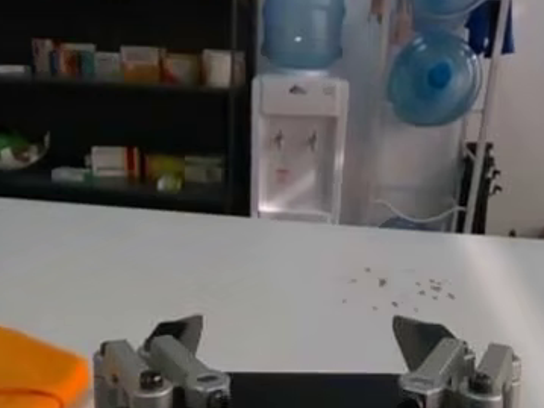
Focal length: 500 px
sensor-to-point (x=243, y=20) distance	1.83 m
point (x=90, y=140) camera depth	2.05 m
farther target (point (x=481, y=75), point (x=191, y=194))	Point (x=191, y=194)
